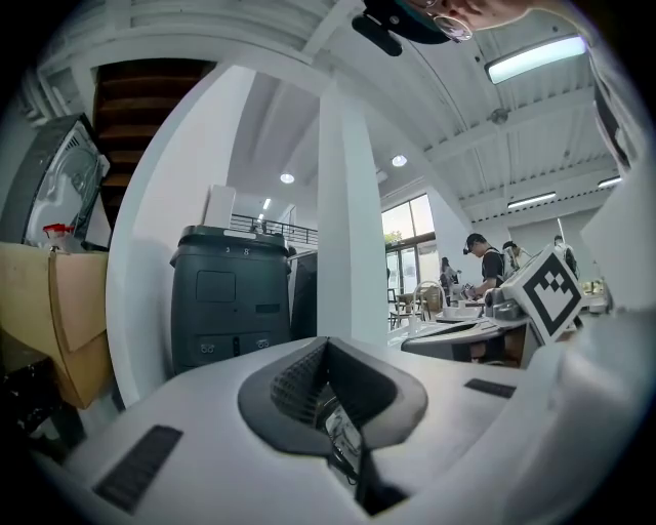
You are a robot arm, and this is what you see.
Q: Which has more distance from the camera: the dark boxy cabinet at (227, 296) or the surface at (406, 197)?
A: The surface at (406, 197).
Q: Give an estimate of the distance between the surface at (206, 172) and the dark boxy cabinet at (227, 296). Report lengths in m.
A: 1.43 meters.
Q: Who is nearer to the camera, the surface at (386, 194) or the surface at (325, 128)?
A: The surface at (325, 128).
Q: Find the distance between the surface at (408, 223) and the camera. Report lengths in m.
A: 4.92 meters.
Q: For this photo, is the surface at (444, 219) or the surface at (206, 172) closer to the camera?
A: The surface at (206, 172).
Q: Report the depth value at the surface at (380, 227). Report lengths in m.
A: 0.66 meters.
